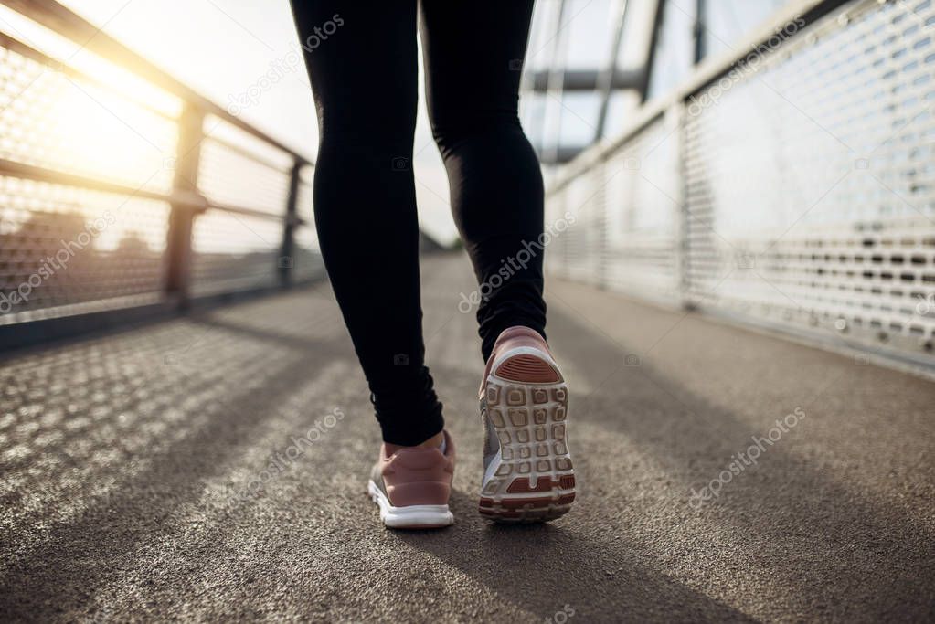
width of the railing post seen at 185,208 (feet): 0.4
the railing post seen at 185,208 length estimate (feet): 3.2
the railing post seen at 185,208 camera depth (feet): 11.1
